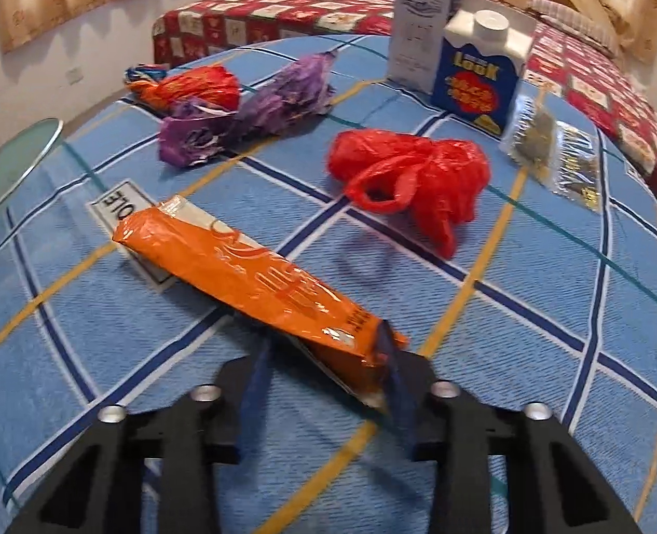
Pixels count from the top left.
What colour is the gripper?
Black

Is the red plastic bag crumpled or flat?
The red plastic bag is crumpled.

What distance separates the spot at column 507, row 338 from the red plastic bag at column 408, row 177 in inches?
3.4 in

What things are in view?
Wrappers, a red plastic bag, cartons, checked cloth, gripper

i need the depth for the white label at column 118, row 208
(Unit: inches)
6.5 in

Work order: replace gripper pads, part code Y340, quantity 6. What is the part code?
The part code is Y340.

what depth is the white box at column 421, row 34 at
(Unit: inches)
8.8 in

